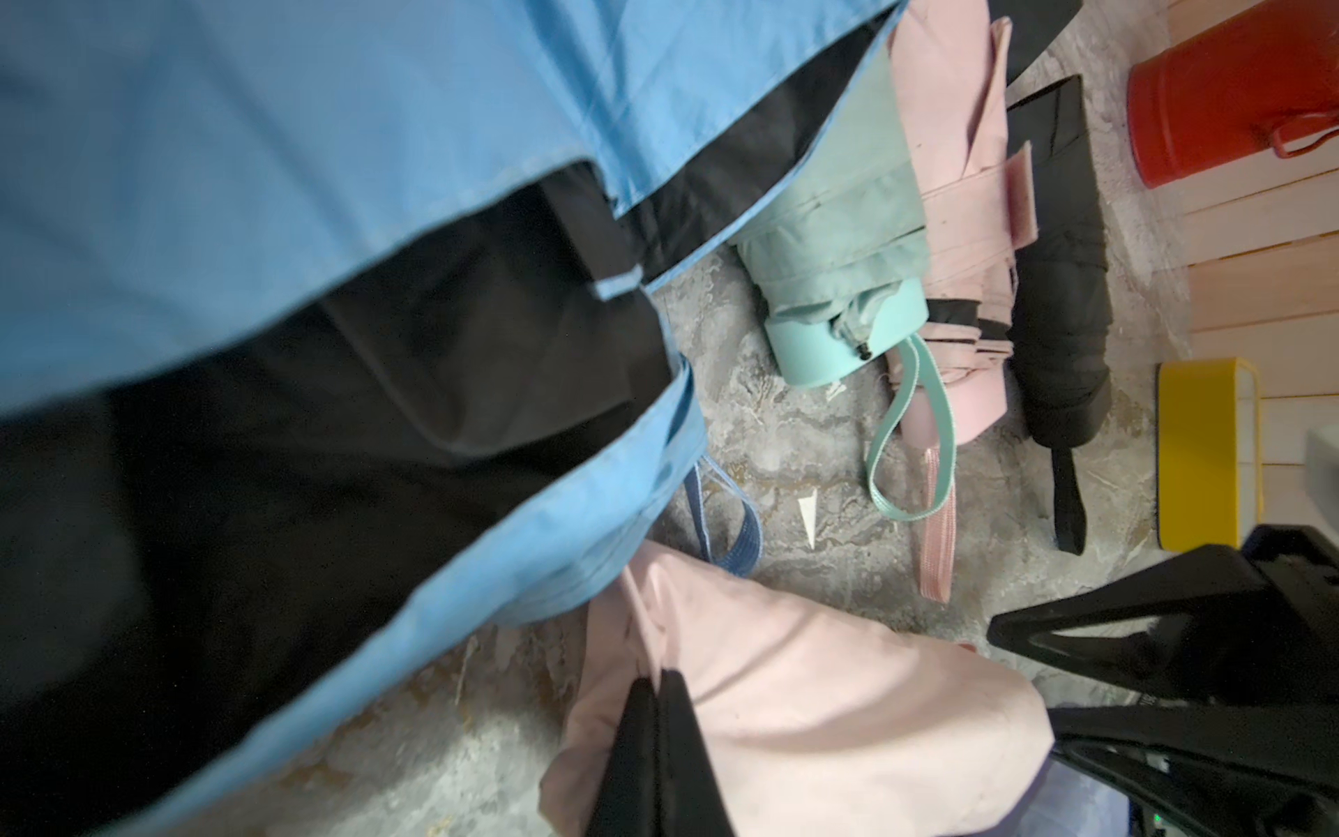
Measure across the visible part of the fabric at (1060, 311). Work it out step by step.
Actual size ≈ 22.4 cm
Opposite edges: (1059, 82), (1062, 548)
Apparent size = √((1062 - 1059)² + (548 - 82)²) = 466 px
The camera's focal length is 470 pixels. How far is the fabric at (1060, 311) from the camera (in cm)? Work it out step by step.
Distance = focal length · actual size / apparent size = 470 · 22.4 / 466 = 22.6 cm
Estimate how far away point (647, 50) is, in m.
0.088
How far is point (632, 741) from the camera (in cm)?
7.4
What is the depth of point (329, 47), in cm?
3.7
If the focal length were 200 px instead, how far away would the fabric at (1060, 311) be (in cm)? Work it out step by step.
Distance = focal length · actual size / apparent size = 200 · 22.4 / 466 = 9.6 cm
